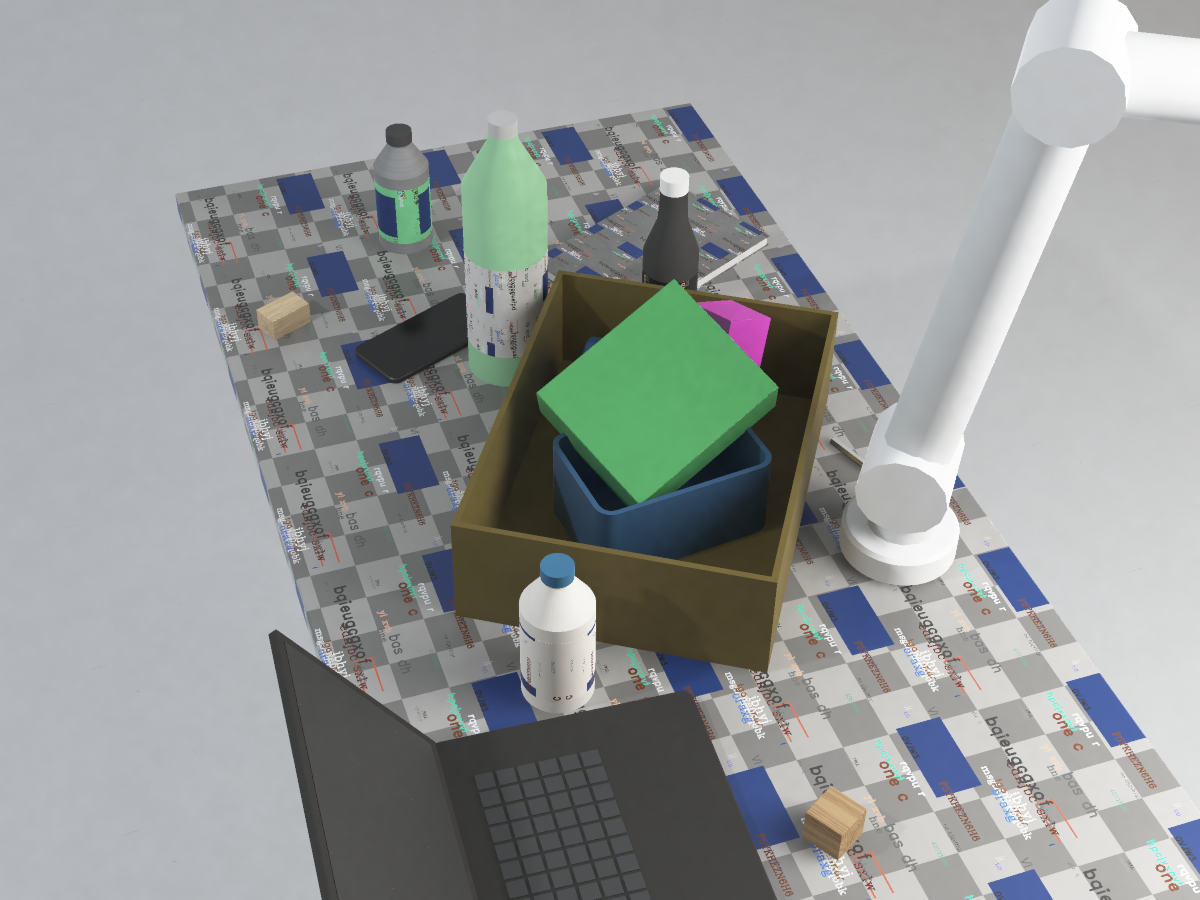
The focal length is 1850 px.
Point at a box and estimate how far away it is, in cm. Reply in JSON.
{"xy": [657, 397], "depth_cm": 178.2}
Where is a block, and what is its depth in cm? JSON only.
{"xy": [283, 315], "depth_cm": 205.3}
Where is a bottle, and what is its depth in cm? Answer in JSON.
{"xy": [402, 193], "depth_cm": 212.8}
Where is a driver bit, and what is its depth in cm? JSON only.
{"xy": [847, 451], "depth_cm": 192.6}
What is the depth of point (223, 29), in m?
4.08
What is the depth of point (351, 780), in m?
1.43
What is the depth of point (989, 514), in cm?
296.3
